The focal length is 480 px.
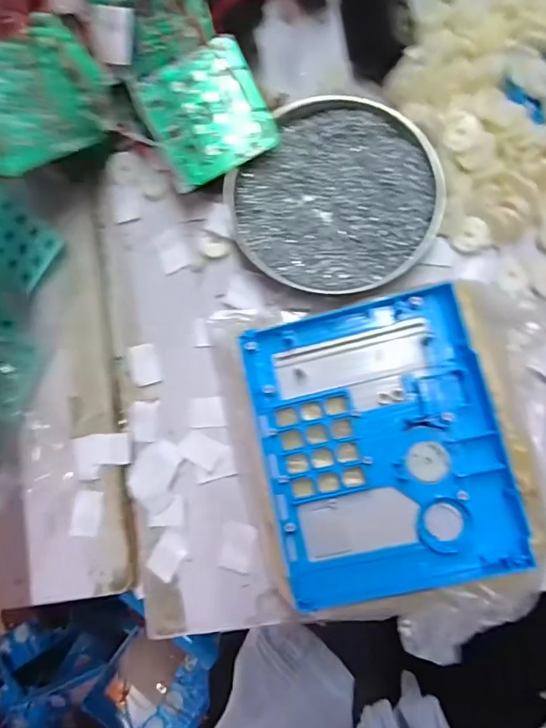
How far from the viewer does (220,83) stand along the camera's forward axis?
313mm

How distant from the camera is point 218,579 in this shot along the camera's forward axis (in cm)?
31.9

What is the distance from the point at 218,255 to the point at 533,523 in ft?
0.853

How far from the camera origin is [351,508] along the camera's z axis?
28.6cm

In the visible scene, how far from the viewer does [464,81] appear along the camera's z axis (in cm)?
31.6

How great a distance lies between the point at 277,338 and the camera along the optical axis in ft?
0.992

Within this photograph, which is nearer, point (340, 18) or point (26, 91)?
point (26, 91)

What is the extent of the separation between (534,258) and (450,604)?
21.9 cm

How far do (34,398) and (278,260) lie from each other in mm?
195

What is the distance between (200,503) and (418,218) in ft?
0.782

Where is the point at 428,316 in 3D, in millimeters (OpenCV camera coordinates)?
(93, -28, 289)

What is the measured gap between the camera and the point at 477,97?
0.311m

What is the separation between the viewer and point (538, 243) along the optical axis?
0.316 meters

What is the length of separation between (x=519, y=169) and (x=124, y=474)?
12.86 inches

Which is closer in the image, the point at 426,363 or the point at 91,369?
the point at 426,363

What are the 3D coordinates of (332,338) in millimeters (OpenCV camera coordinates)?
(37, -16, 303)

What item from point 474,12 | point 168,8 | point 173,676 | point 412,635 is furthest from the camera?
point 173,676

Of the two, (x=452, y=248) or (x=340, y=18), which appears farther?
(x=340, y=18)

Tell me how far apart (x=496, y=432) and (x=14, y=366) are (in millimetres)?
314

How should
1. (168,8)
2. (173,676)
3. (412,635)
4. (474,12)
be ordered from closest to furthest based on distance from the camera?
(412,635), (168,8), (474,12), (173,676)

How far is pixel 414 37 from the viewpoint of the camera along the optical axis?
1.109 feet

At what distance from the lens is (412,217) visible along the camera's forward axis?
0.316 meters

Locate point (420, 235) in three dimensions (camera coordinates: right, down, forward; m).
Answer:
(0.095, -0.083, 0.312)
